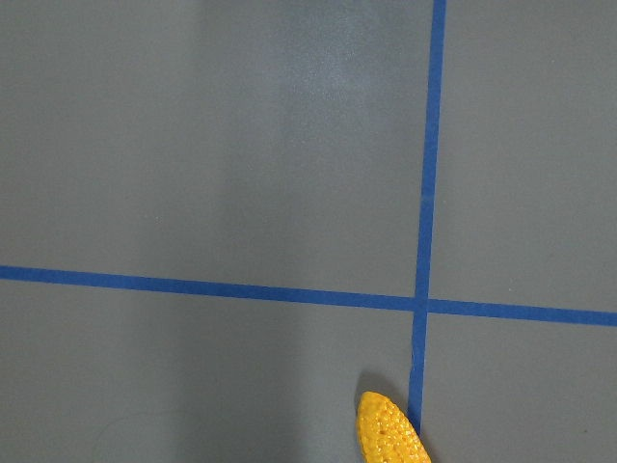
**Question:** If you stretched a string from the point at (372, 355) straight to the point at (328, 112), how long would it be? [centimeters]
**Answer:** Measured in 3D, the distance from the point at (372, 355) to the point at (328, 112) is 17.9 cm.

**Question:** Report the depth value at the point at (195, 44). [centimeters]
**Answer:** The camera sees the point at (195, 44) at a depth of 33.4 cm.

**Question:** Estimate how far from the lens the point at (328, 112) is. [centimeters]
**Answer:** Relative to the camera, the point at (328, 112) sits at a depth of 32.9 cm.

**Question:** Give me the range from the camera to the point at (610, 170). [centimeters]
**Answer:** Looking through the camera, the point at (610, 170) is about 32.2 cm away.

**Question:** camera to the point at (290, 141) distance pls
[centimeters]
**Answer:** The depth of the point at (290, 141) is 32.8 cm.

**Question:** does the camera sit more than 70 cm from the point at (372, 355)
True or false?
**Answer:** False

